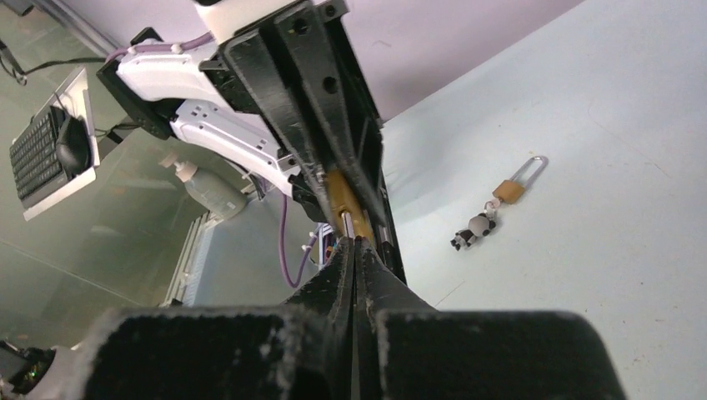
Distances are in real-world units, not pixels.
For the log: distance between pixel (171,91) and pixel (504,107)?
47.9 centimetres

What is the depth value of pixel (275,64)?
19.2 centimetres

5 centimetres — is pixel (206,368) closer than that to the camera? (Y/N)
Y

